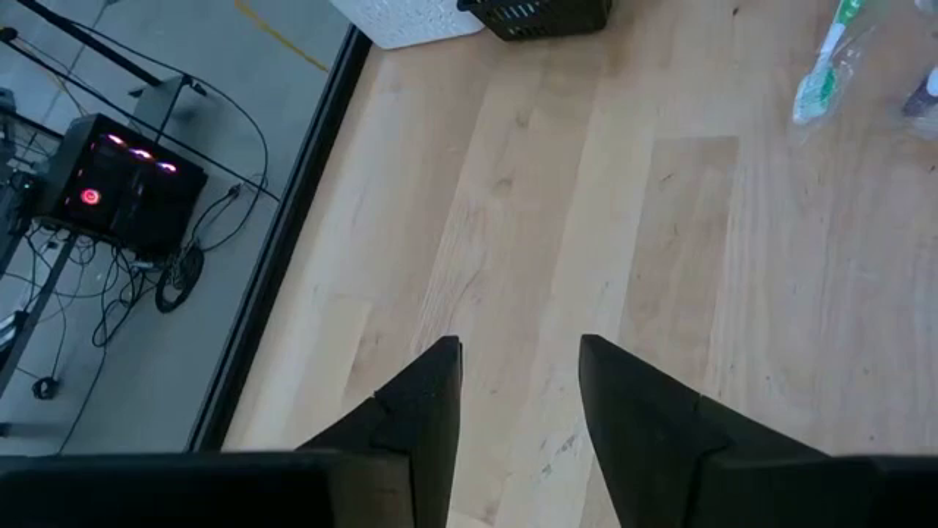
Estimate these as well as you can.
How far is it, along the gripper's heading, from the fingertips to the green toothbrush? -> 182 mm
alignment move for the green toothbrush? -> right by 180 mm / up by 61 mm
